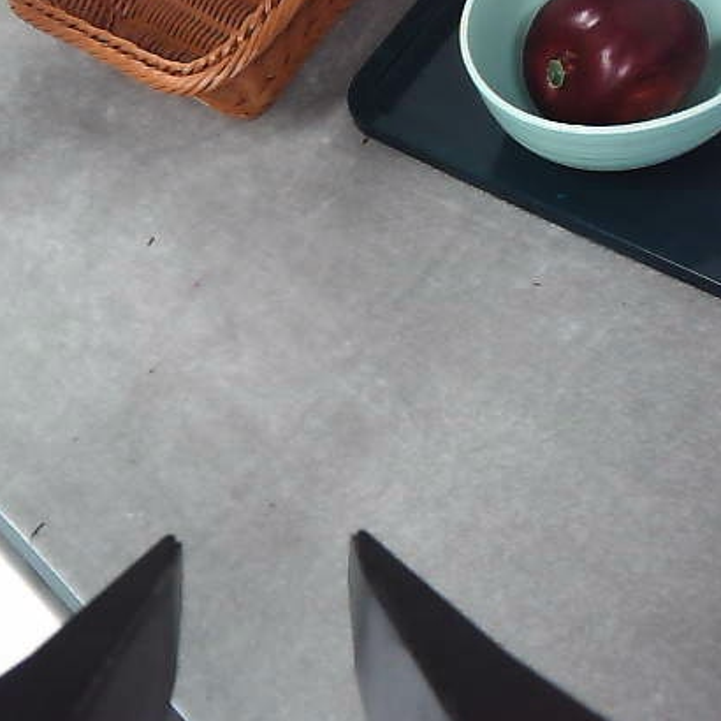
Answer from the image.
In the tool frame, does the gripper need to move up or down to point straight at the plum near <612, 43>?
Up.

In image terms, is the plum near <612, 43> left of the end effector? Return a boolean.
false

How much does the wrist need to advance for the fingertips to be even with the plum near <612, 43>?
Roughly 0.22 metres.

